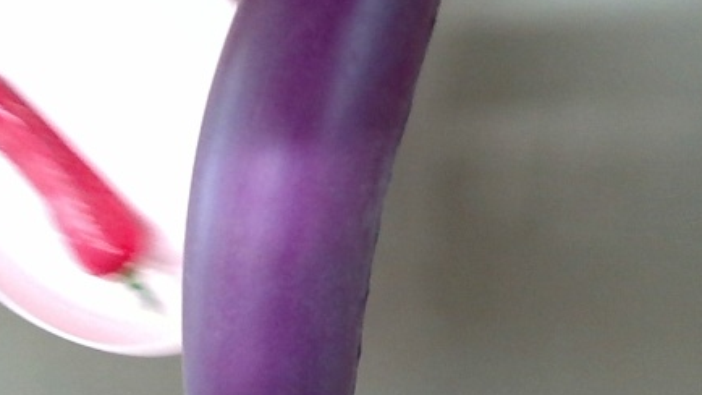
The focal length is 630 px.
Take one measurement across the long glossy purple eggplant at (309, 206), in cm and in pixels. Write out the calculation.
Real span ≈ 3.5 cm
Edges: (194, 183), (379, 221)
Span in pixels = sqrt((379 - 194)^2 + (221 - 183)^2) = 189 px
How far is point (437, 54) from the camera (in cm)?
24.7
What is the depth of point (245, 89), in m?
0.11
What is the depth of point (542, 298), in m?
0.27
